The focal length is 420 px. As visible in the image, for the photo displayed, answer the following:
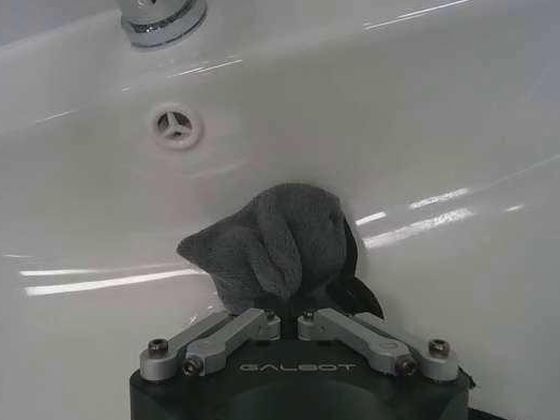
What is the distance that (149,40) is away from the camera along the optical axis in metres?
0.224

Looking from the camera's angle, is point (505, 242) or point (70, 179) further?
point (70, 179)

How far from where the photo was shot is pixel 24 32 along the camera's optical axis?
0.264 metres

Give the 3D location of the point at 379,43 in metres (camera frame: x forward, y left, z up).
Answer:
(0.192, -0.045, 0.076)

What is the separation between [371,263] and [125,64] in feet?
0.564

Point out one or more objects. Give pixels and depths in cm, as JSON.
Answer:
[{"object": "grey towel", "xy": [274, 242], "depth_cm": 21.0}]

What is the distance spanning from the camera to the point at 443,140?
0.698 ft

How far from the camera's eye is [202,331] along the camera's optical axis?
145 mm

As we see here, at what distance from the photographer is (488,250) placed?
0.212m

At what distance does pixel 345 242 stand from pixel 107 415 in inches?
6.74

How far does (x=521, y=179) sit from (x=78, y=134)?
231mm

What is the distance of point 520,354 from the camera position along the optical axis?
194mm

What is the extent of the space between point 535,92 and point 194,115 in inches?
6.41

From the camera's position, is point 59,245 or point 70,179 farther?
point 59,245

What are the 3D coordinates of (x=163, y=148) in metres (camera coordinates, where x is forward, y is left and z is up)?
(0.223, 0.063, 0.033)

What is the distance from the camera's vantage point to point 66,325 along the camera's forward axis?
27.1 centimetres

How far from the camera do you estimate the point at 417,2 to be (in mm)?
192

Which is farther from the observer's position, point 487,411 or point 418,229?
point 418,229
